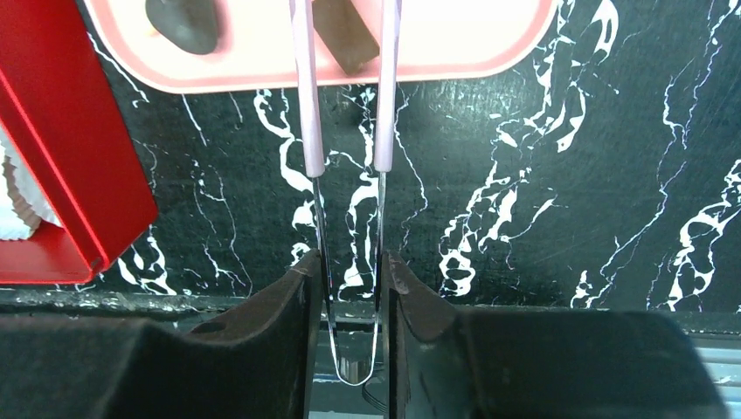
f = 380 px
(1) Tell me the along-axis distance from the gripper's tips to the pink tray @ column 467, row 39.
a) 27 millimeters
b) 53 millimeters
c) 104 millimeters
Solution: c)
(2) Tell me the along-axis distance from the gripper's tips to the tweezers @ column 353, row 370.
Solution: 25 millimeters
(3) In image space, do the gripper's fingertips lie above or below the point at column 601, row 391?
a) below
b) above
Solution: b)
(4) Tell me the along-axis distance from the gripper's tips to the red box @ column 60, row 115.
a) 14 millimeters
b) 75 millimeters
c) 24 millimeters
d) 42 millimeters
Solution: b)
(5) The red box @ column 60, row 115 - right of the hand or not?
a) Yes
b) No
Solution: b)
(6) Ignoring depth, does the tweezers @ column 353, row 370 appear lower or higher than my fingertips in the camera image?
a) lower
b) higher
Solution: a)
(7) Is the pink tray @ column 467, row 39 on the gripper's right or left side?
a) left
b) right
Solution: b)
